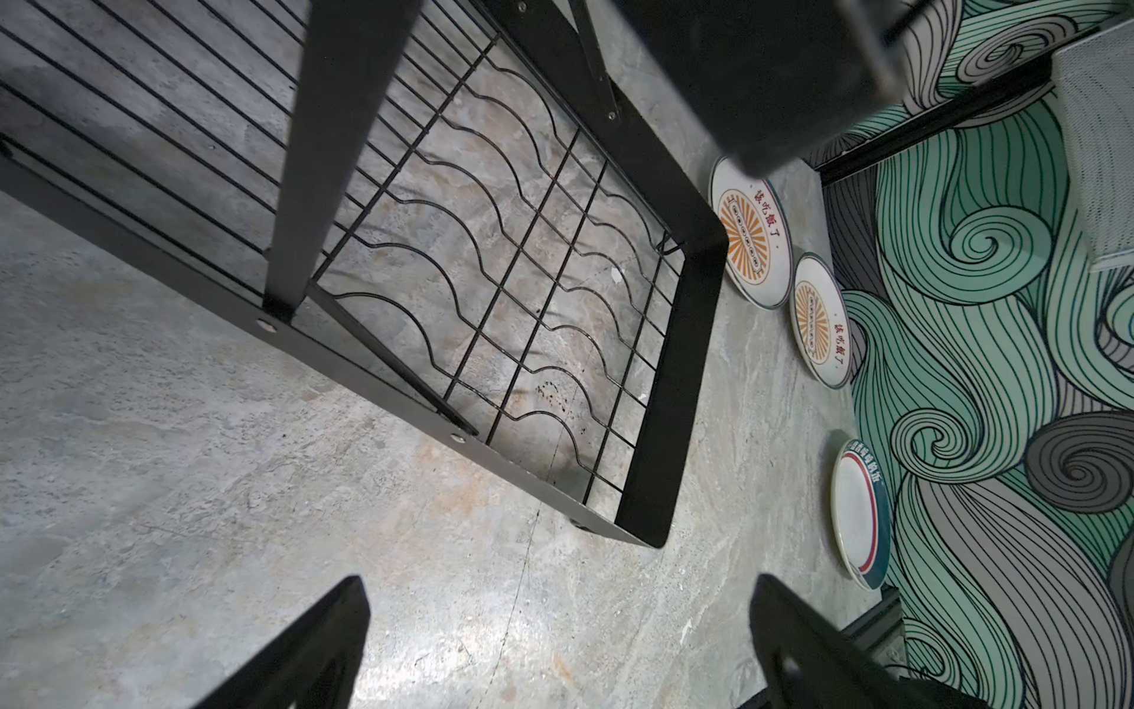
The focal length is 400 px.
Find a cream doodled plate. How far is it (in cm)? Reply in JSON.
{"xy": [821, 326], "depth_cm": 63.9}
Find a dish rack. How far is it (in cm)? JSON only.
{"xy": [486, 267], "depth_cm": 28.4}
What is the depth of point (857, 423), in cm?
74.1
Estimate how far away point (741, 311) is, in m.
0.511
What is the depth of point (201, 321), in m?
0.196
